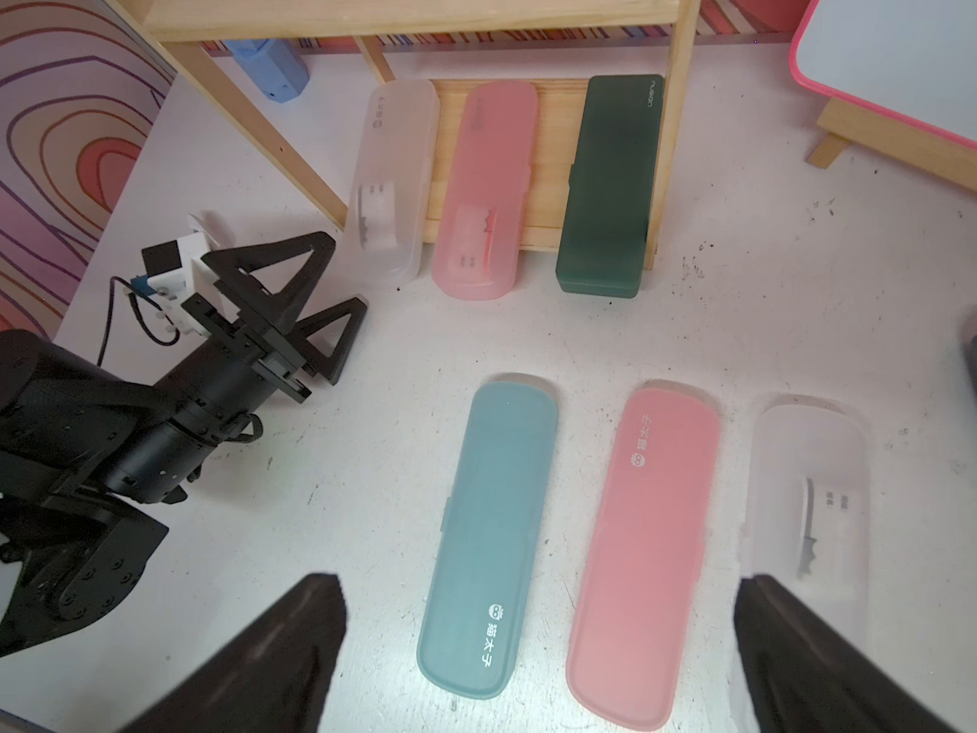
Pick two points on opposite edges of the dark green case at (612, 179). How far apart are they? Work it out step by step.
True size ~ 19.8 cm
Opposite edges: (595, 294), (628, 76)
Size in the image = sqrt((628 - 595)**2 + (294 - 76)**2) = 220 px
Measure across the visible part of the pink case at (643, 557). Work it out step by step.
True size ~ 7.9 cm
Opposite edges: (590, 547), (699, 569)
Size in the image = sqrt((699 - 590)**2 + (569 - 547)**2) = 111 px
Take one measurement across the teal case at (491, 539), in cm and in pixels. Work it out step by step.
True size ~ 7.4 cm
Opposite edges: (442, 531), (535, 547)
Size in the image = sqrt((535 - 442)**2 + (547 - 531)**2) = 94 px
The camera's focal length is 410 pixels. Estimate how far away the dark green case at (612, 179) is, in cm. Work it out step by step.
Depth = focal length * true size / size in the image = 410 * 19.8 / 220 = 36.9 cm
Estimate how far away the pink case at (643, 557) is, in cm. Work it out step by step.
Depth = focal length * true size / size in the image = 410 * 7.9 / 111 = 29.2 cm
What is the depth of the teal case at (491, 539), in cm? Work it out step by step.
Depth = focal length * true size / size in the image = 410 * 7.4 / 94 = 32.3 cm
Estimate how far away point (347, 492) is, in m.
0.364
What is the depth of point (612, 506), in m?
0.313
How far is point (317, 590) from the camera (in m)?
0.092
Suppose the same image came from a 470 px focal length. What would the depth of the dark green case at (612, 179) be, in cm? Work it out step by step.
Depth = focal length * true size / size in the image = 470 * 19.8 / 220 = 42.3 cm
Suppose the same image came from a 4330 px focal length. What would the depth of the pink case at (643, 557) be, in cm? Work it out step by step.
Depth = focal length * true size / size in the image = 4330 * 7.9 / 111 = 308.2 cm
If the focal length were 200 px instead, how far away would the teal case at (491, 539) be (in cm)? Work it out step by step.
Depth = focal length * true size / size in the image = 200 * 7.4 / 94 = 15.7 cm
